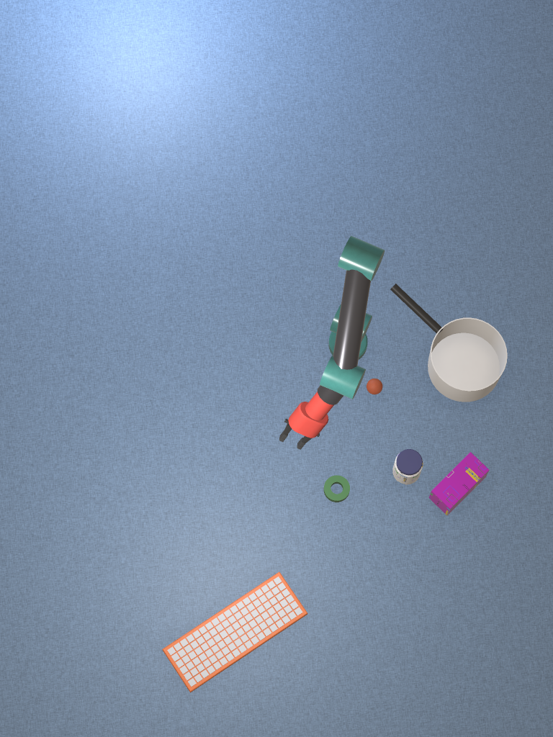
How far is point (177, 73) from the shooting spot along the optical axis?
527.5 centimetres

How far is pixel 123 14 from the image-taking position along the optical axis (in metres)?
5.326

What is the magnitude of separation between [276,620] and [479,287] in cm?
105.5

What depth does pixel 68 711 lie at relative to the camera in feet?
15.630

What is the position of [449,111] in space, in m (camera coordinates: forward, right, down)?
(5.250, 0.480, -0.713)

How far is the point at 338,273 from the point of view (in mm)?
5109

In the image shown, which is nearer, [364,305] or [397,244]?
[364,305]

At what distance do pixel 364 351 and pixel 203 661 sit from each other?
916 mm

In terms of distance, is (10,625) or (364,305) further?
(10,625)

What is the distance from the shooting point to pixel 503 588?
15.964 feet

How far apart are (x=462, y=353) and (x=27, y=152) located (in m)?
1.310

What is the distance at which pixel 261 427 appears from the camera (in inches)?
196.18

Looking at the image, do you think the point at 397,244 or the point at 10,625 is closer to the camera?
the point at 10,625

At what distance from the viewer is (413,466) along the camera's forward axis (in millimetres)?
4843

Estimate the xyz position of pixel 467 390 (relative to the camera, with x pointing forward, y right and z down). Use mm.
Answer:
(4898, 494, 57)

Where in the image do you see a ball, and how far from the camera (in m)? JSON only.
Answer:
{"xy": [374, 386], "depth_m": 4.975}

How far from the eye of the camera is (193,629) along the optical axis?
4813 mm

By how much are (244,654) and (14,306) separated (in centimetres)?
112.0
